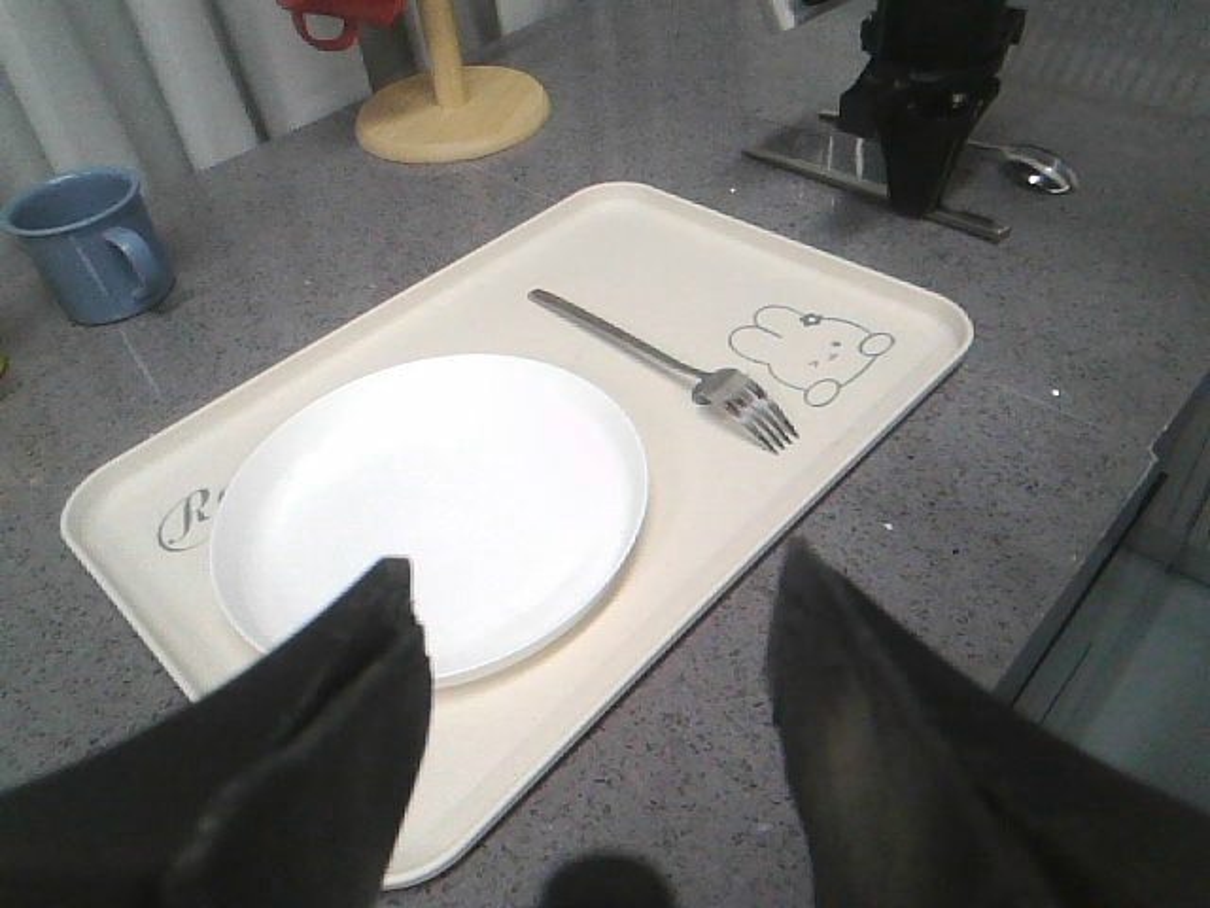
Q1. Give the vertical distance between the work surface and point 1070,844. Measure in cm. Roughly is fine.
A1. 23 centimetres

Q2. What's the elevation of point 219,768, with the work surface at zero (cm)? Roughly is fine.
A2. 24 centimetres

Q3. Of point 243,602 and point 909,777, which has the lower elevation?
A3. Point 243,602

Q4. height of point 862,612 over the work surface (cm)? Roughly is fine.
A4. 22 centimetres

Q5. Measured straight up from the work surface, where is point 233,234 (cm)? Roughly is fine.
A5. 0 centimetres

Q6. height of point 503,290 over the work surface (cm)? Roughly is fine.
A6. 0 centimetres

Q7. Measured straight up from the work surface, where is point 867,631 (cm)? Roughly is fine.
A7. 22 centimetres

